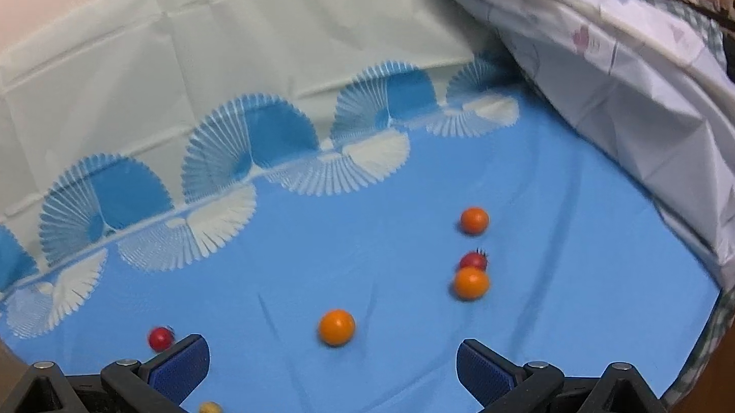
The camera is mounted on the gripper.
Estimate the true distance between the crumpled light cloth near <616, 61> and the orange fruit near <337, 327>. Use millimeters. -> Approx. 612 mm
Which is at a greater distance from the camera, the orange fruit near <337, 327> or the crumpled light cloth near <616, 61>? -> The crumpled light cloth
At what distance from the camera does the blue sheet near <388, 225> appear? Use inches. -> Approx. 20.8 in
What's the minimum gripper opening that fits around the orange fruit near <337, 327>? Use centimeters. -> Approx. 3.8 cm
